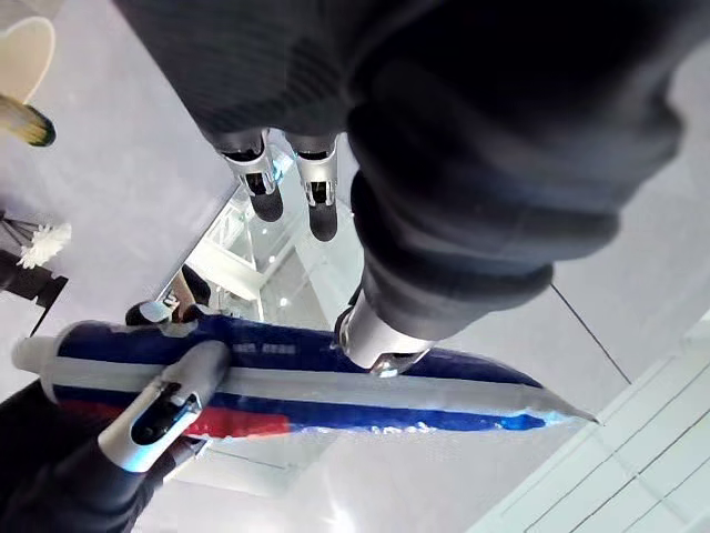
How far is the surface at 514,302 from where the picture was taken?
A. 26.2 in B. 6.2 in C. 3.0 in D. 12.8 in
C
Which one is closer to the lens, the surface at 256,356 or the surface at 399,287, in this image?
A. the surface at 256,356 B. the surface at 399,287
B
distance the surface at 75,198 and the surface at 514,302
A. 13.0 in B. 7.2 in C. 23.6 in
C
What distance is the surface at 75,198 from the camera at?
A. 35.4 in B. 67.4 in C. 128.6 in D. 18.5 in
D
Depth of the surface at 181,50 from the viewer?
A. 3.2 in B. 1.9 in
A
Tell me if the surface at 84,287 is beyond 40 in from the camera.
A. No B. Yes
A
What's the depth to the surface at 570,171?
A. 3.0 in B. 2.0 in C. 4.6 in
B
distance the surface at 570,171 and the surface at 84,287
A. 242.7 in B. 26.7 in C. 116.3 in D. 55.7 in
B
